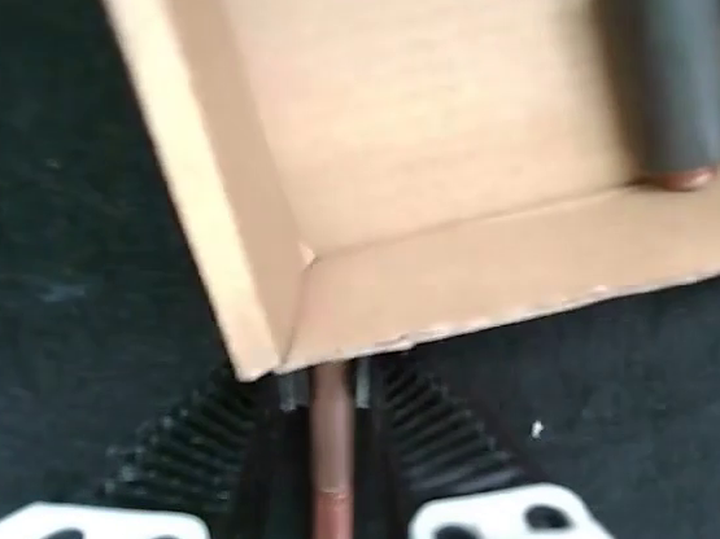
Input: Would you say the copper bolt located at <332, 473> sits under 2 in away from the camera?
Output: no
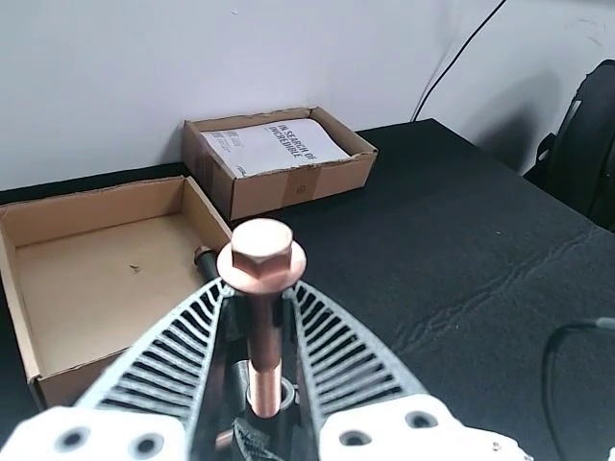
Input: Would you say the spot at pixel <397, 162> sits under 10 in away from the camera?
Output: no
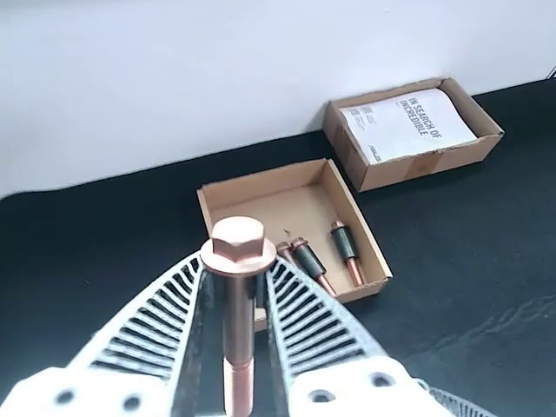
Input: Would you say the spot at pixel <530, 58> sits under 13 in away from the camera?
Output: no
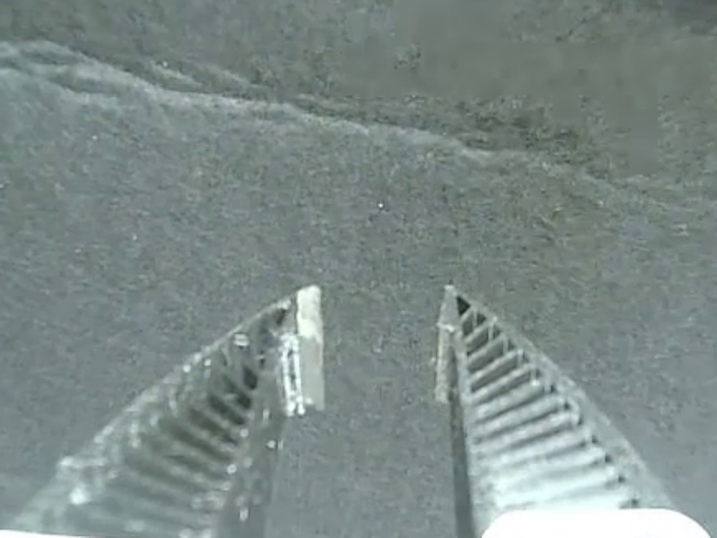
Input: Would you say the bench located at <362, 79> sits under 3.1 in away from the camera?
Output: no
